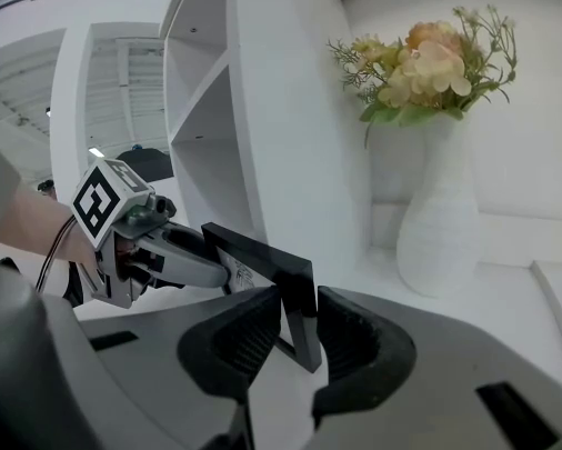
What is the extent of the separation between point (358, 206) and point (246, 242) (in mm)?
166

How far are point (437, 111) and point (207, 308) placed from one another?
0.688ft

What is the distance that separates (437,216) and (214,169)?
374mm

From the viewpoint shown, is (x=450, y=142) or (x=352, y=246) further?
(x=352, y=246)

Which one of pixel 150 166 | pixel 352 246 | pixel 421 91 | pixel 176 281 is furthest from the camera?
pixel 150 166

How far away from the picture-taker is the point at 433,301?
0.143m

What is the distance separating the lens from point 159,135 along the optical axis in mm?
3208

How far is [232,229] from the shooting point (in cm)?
38.6

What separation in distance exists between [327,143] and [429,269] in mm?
176

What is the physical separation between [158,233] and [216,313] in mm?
153

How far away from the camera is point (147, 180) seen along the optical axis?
0.509m

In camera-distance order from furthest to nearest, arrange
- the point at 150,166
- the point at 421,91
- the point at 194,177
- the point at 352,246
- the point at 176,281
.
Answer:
1. the point at 150,166
2. the point at 194,177
3. the point at 352,246
4. the point at 176,281
5. the point at 421,91

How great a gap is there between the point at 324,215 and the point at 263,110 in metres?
0.110

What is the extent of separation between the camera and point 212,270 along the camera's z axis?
6.71 inches

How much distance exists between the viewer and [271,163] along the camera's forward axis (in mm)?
111

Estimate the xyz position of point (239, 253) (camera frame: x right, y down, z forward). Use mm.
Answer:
(-33, 23, 134)

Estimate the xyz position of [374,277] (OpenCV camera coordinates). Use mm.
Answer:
(130, 77, 213)

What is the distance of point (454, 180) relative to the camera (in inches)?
4.23

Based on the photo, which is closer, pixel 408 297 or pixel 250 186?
pixel 250 186

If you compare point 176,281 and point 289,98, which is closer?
point 289,98

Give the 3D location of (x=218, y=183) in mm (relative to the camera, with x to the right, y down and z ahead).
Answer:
(-135, -85, 343)

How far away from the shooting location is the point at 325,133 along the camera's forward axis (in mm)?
145

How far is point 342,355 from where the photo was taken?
7.7 centimetres
